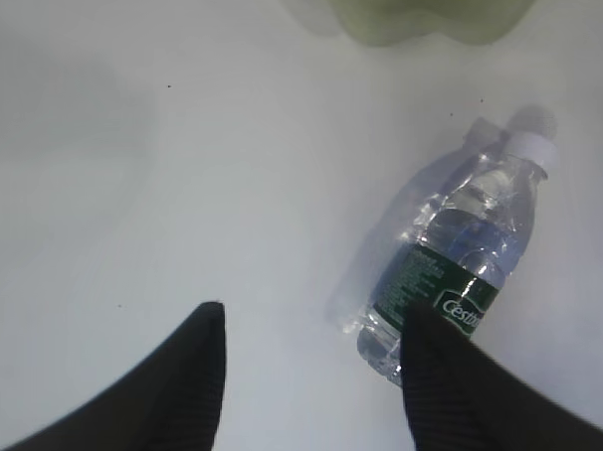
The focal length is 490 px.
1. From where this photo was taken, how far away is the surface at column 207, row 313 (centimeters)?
Estimated at 11.0 cm.
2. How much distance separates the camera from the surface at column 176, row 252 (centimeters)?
Roughly 35.7 cm.
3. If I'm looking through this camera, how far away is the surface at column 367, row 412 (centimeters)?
The depth is 36.2 cm.
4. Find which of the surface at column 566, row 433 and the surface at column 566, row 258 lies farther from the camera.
It would be the surface at column 566, row 258.
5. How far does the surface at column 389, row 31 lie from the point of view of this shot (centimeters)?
Close to 33.7 cm.
